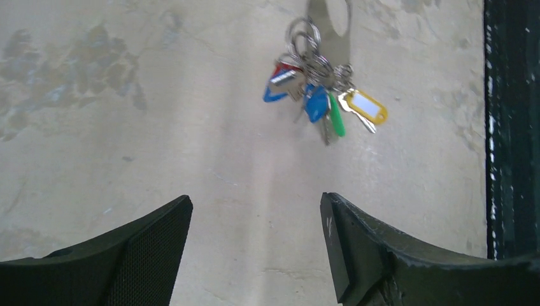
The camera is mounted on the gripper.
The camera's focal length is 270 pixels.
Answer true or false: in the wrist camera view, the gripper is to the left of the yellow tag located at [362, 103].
True.

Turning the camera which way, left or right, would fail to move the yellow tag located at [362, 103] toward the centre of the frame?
Left.

